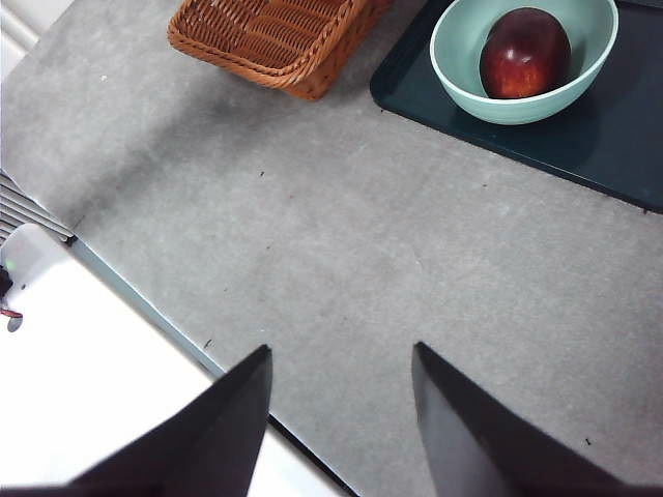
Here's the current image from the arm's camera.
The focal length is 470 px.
Operator: What planar move lines the claw up with the dark tray at pixel (602, 144), no forward motion?
Options: 182 millimeters to the right, then 21 millimeters down | 182 millimeters to the right, then 21 millimeters up | 182 millimeters to the left, then 21 millimeters down | 182 millimeters to the left, then 21 millimeters up
Robot: 182 millimeters to the right, then 21 millimeters up
Operator: need to line up on the teal bowl at pixel (591, 21), how much each way
Options: 173 millimeters to the right, then 101 millimeters up | 173 millimeters to the left, then 101 millimeters down | 173 millimeters to the left, then 101 millimeters up | 173 millimeters to the right, then 101 millimeters down
Robot: 173 millimeters to the right, then 101 millimeters up
Operator: Along the viewing direction, how far away is the basket at pixel (288, 46)?
Options: 739 millimeters | 467 millimeters
Robot: 467 millimeters
Operator: Checking: how far is the teal bowl at pixel (591, 21) from my camera right now?
Options: 188 millimeters | 553 millimeters | 110 millimeters | 323 millimeters
Robot: 323 millimeters
Operator: Does the basket at pixel (288, 46) lie on the left-hand or right-hand side of the gripper?
Options: right | left
Robot: left
Operator: How far does the arm still need to advance before the fingertips are even with the dark tray at pixel (602, 144)?
Options: 115 millimeters | 225 millimeters | 59 millimeters
Robot: 225 millimeters
